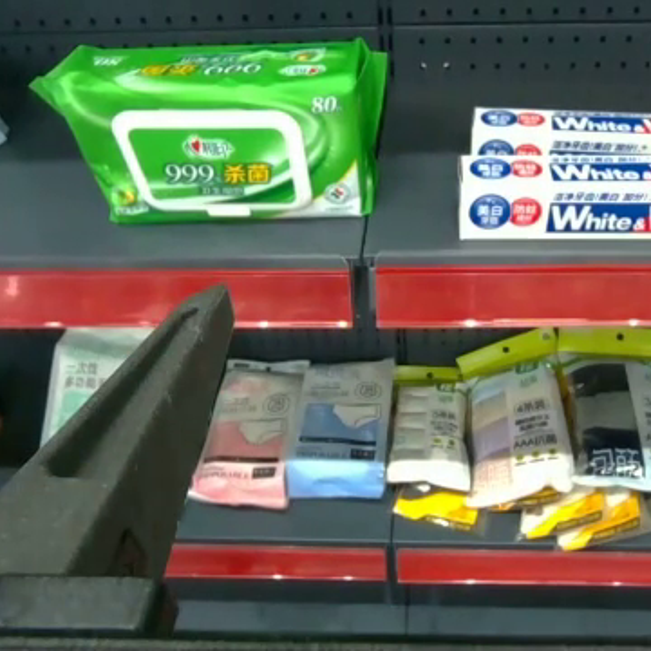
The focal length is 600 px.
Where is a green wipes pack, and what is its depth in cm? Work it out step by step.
Position in the image: (225, 132)
Opposite edges: (208, 48), (212, 218)
Span in pixels = sqrt((212 - 208)^2 + (218 - 48)^2) = 170 px
True span: about 10.6 cm
Depth = focal length * true span / span in pixels = 600 * 10.6 / 170 = 37.4 cm
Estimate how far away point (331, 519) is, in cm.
70.7
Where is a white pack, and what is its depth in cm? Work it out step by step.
Position in the image: (431, 454)
Opposite edges: (393, 437), (463, 437)
Span in pixels = 463 - 393 = 70 px
True span: about 8.8 cm
Depth = focal length * true span / span in pixels = 600 * 8.8 / 70 = 75.4 cm
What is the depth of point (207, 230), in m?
0.410
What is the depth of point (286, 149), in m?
0.363
